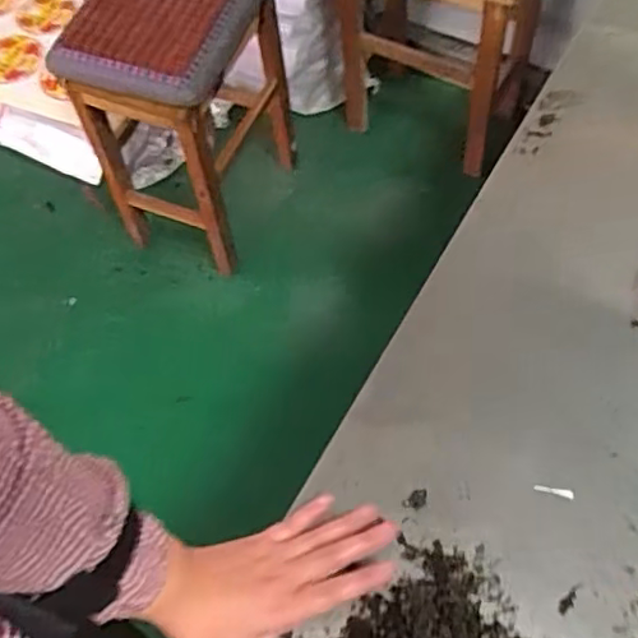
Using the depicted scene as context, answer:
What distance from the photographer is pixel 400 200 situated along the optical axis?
1563 mm

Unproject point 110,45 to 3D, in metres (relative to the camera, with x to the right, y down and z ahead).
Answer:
(-0.307, -0.403, 1.138)

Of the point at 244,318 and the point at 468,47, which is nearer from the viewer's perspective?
the point at 244,318

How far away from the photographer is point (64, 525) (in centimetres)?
42.3

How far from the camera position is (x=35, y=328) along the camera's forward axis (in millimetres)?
1516

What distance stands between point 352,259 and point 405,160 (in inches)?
9.99

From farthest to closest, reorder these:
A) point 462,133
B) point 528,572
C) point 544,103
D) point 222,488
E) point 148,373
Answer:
point 462,133 > point 148,373 > point 222,488 > point 544,103 > point 528,572

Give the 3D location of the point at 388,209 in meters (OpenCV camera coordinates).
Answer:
(0.147, -0.227, 1.564)

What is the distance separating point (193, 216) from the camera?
4.410 ft

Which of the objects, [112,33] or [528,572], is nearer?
[528,572]

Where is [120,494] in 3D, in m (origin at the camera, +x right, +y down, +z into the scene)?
(-0.125, 0.110, 0.462)

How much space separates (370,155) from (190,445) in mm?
752

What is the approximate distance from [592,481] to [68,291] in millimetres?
1189

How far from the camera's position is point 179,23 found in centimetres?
116.7

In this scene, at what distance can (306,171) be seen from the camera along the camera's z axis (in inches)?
66.32

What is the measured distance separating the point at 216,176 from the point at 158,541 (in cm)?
95.0

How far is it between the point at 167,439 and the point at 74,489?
0.942 metres

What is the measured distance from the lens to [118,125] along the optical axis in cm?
141.6

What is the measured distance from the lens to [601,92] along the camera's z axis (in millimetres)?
799

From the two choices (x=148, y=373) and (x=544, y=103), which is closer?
(x=544, y=103)

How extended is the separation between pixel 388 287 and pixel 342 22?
526 mm

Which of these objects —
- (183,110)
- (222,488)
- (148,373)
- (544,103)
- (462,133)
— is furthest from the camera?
(462,133)

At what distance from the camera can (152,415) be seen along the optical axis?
1.393 meters
